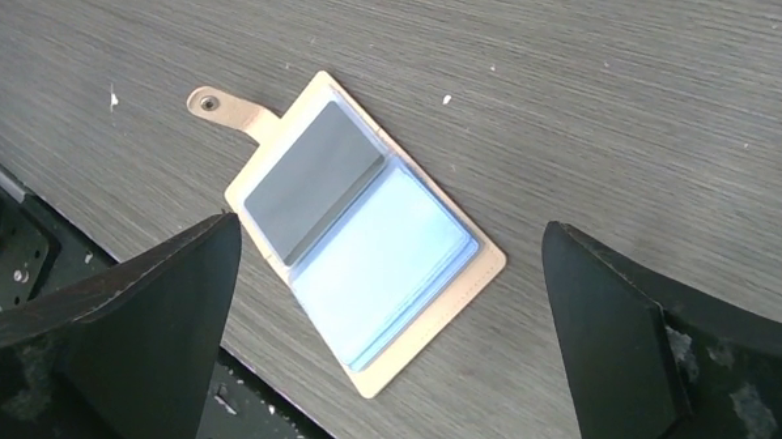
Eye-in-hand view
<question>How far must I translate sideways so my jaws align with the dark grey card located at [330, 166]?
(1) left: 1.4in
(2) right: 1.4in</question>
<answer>1</answer>
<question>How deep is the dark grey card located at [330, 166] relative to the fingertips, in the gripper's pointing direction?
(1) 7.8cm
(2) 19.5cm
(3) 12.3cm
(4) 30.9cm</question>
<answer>3</answer>
